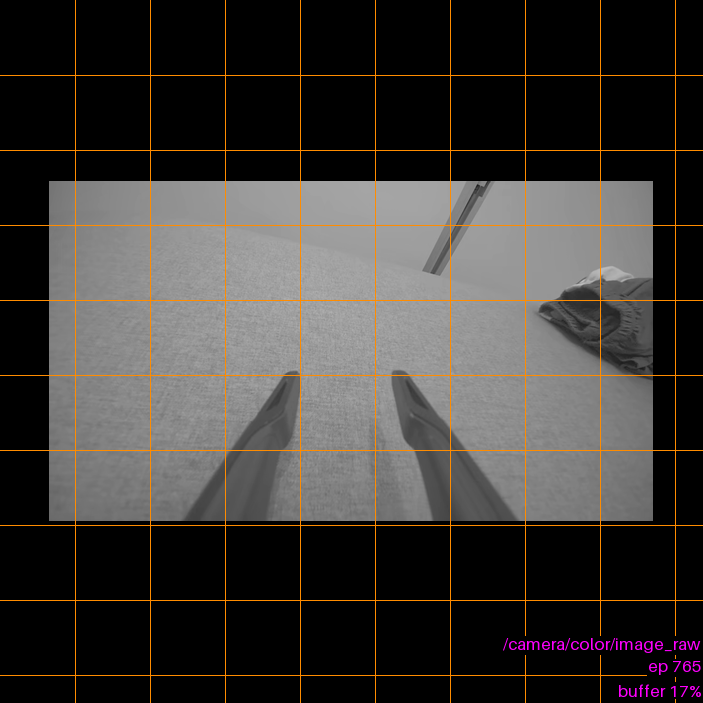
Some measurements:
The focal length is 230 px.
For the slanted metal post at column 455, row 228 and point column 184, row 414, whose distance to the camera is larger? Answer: the slanted metal post at column 455, row 228
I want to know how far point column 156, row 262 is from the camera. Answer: 7.3 inches
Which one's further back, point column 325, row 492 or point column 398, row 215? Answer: point column 398, row 215
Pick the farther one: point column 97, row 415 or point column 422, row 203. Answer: point column 422, row 203
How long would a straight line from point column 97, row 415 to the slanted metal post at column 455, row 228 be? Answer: 28.7 inches
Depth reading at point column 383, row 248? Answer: 23.6 inches
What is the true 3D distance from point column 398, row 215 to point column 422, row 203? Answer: 2.4 inches
